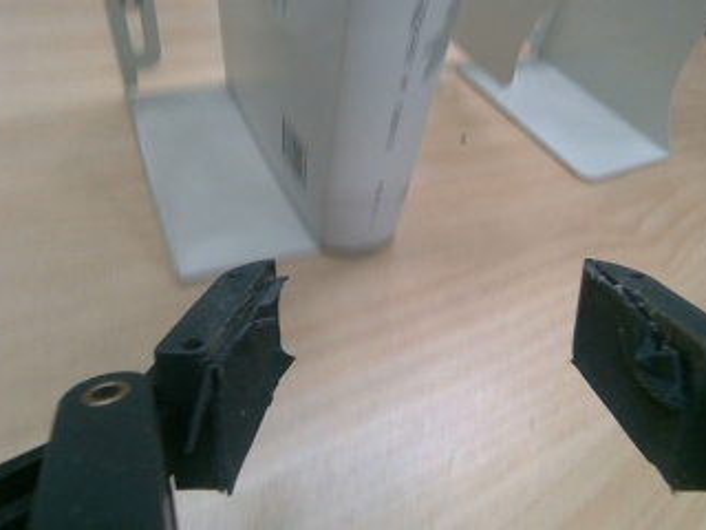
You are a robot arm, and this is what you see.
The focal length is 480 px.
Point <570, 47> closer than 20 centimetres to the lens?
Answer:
No
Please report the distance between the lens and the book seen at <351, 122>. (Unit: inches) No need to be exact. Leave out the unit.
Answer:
6
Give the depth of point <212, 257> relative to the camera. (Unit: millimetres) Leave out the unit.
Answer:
197
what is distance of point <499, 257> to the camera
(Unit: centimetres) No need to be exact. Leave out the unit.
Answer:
22
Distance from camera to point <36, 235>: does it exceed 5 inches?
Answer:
Yes
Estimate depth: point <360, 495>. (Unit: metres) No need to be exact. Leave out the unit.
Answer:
0.15
